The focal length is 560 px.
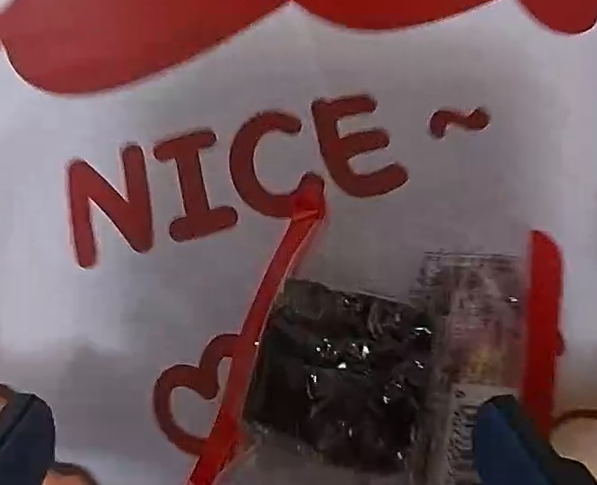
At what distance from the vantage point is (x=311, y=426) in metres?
0.114

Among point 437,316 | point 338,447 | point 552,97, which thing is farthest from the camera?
point 552,97

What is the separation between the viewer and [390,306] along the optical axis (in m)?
0.123

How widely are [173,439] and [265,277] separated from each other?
0.152ft

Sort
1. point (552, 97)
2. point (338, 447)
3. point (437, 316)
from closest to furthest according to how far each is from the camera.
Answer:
point (338, 447) < point (437, 316) < point (552, 97)

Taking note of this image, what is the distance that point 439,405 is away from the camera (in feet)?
0.416

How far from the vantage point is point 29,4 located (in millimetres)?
164

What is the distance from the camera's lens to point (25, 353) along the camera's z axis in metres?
0.129

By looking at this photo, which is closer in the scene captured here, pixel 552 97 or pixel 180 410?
pixel 180 410

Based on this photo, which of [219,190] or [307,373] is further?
[219,190]

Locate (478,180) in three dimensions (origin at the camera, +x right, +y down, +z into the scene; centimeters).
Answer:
(5.2, -1.8, 15.4)

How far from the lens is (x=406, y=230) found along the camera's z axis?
14.7 cm

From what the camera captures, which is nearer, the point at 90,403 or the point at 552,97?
the point at 90,403

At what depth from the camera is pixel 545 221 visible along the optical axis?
0.498ft

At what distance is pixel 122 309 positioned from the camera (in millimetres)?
135

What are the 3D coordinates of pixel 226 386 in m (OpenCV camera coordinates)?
(-0.017, 0.035, 0.131)

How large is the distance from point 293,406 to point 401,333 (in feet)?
0.095

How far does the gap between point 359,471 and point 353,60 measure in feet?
0.382

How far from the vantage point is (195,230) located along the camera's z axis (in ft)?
0.469

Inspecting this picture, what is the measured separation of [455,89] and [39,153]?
0.414 ft

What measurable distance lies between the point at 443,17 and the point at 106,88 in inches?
4.40

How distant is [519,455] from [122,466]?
91mm

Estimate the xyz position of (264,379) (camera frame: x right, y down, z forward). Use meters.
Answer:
(-0.007, 0.029, 0.115)
